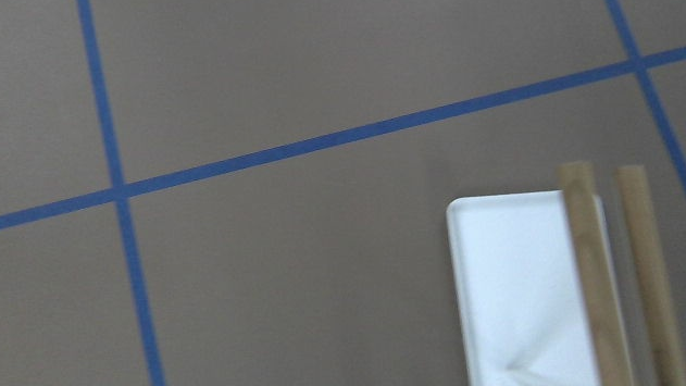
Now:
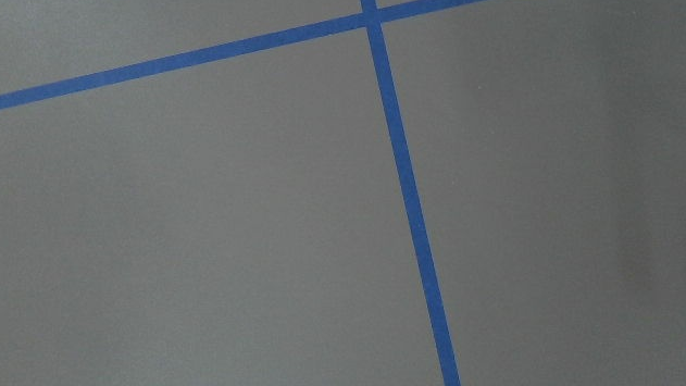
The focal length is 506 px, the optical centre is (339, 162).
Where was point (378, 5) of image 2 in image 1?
[125, 181]
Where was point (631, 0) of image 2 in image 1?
[350, 172]
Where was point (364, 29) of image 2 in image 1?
[112, 203]
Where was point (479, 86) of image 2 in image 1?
[216, 253]
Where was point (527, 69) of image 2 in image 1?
[259, 236]
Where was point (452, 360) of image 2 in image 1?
out of view
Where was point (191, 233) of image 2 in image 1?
out of view
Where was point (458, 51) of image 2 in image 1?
[197, 221]
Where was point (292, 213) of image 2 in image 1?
[39, 380]
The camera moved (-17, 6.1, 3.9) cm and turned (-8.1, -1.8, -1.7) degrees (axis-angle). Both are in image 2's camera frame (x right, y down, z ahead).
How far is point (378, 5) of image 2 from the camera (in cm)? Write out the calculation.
Match in image 1: (125, 181)
Lens distortion: small
Without the rotation = (125, 181) rotated by (8.1, 1.8, 1.7) degrees = (143, 103)
Shift in x = 143 - 378 = -235 px
Pixels from centre = 143 - 339 = -196 px
Depth = (focal length * move right - pixels from centre * move ahead) / shift = (506 * (-17) - (-196) * 3.9) / (-235) = (-8602 - (-764.4)) / (-235) = -7837.6 / (-235) = 33.4 cm
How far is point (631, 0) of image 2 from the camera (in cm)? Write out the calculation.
Match in image 1: (350, 172)
Lens distortion: small
Without the rotation = (350, 172) rotated by (8.1, 1.8, 1.7) degrees = (367, 101)
Shift in x = 367 - 631 = -264 px
Pixels from centre = 367 - 339 = 28 px
Depth = (focal length * move right - pixels from centre * move ahead) / shift = (506 * (-17) - 28 * 3.9) / (-264) = (-8602 - 109.2) / (-264) = -8711.2 / (-264) = 33.0 cm
